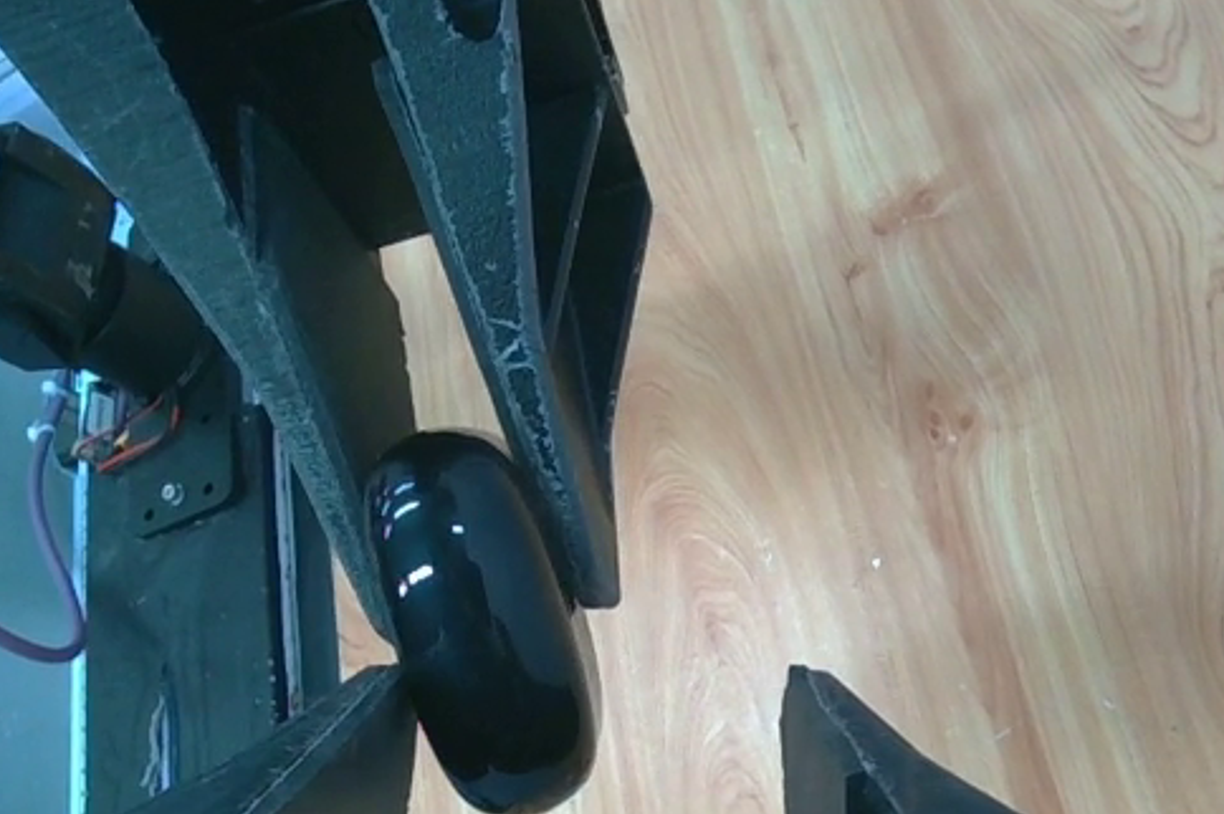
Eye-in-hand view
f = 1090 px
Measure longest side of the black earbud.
About 5.2 cm

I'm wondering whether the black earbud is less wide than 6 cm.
Yes

